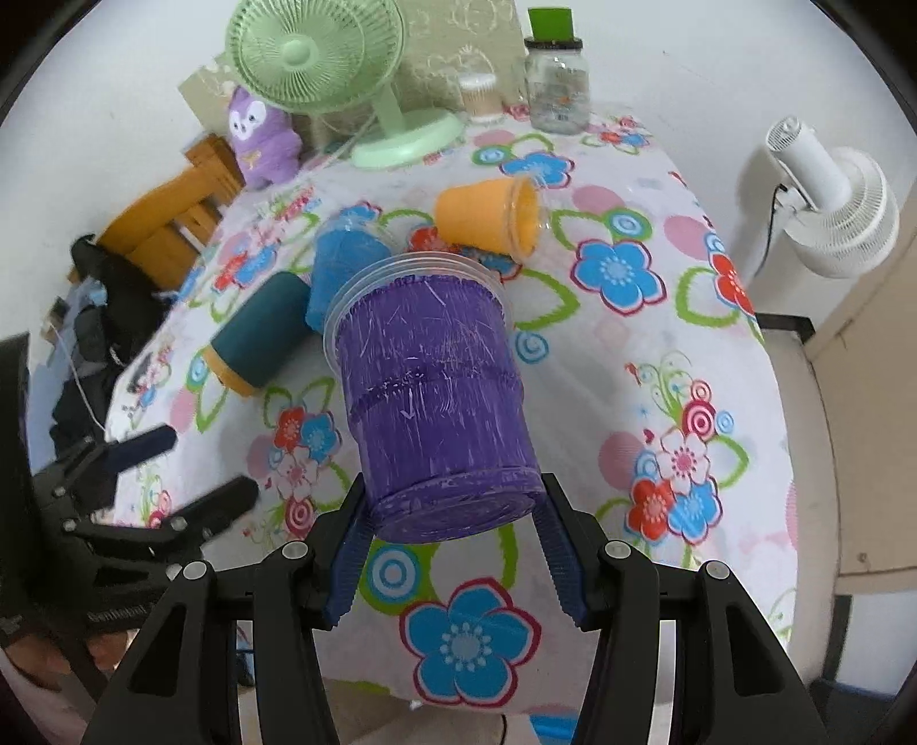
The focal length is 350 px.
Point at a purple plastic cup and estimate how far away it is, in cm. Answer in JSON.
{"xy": [418, 353], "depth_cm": 9.3}
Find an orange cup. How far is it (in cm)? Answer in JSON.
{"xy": [494, 215], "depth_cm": 23.4}
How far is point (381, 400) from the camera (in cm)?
9.1
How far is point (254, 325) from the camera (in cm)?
25.4
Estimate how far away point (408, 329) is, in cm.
9.6
